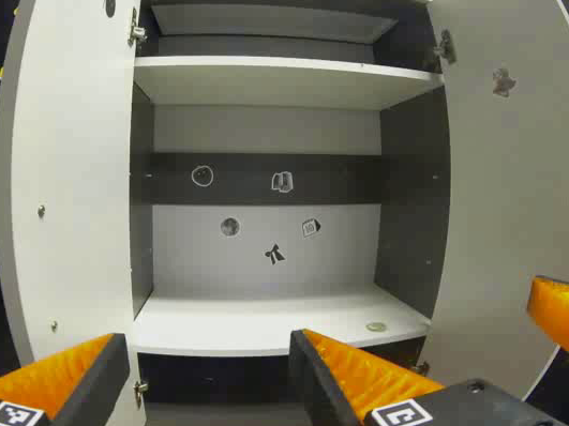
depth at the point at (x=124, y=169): 382 millimeters
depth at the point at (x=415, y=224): 613 millimeters
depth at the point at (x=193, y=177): 675 millimeters
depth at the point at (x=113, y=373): 118 millimeters
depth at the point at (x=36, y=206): 179 millimeters
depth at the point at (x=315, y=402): 108 millimeters
